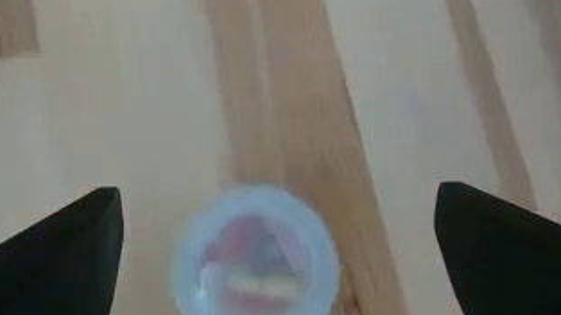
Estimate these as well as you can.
What's the distance from my viewpoint to point (x=336, y=70)?
(A) 367 mm
(B) 177 mm
B
How much deeper does point (x=266, y=59) sit in the image than point (x=551, y=281)?
(A) 98 mm
(B) 43 mm
(C) 65 mm
(D) 29 mm
A
How far from the camera would you say point (x=104, y=113) is?
(A) 172 mm
(B) 90 mm
A
please estimate depth for point (x=352, y=222)
(A) 170 mm
(B) 341 mm
(C) 683 mm
(D) 85 mm
A
Checking: how far is point (x=22, y=85) from my camera right now?
(A) 370 mm
(B) 172 mm
B
